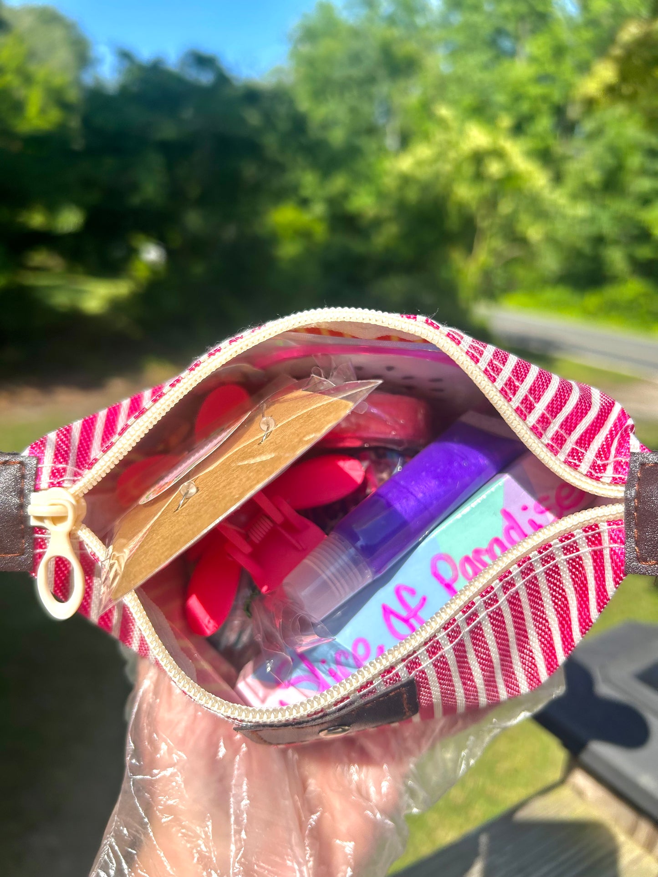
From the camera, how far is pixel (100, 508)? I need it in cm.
About 23.2 cm
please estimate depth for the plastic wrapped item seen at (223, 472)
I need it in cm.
About 19.6 cm
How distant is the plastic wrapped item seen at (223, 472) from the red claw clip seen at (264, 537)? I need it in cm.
About 3.5 cm
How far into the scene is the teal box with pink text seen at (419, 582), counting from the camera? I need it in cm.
About 21.9 cm
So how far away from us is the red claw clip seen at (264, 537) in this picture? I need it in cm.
About 22.5 cm
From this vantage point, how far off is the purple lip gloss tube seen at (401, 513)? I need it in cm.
About 21.7 cm
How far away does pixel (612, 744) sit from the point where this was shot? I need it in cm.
About 27.8 cm
